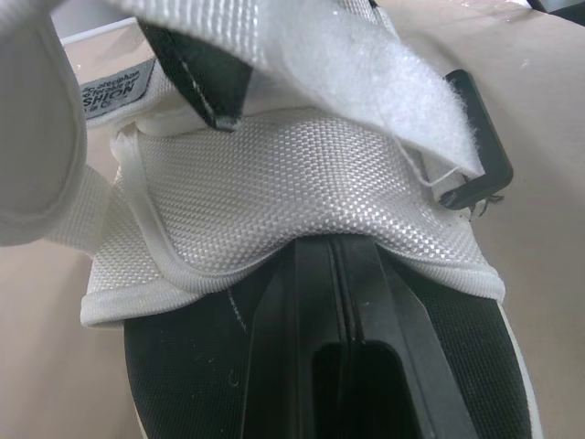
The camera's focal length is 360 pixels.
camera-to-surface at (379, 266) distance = 0.07 m
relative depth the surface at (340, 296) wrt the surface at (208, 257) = -0.02 m
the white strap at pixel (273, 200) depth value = 0.08 m
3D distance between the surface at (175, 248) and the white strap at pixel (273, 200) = 0.03 m
